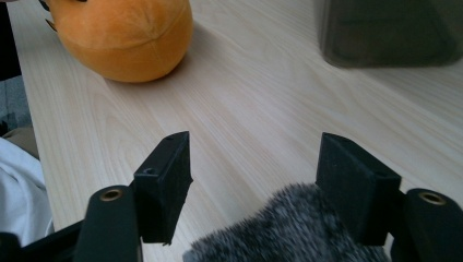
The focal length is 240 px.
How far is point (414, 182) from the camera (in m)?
0.160
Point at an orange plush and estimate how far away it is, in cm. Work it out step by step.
Pixel: (126, 36)
Endpoints: (61, 40), (189, 40)
Apparent size = 189 - 61 = 128 px
Actual size: about 11.2 cm
Depth = focal length * actual size / apparent size = 240 * 11.2 / 128 = 21.0 cm
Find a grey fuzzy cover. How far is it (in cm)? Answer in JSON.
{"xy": [295, 231], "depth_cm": 12.5}
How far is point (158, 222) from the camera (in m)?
0.069
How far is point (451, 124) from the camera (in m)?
0.180
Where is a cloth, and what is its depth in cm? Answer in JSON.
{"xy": [24, 204], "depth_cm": 26.9}
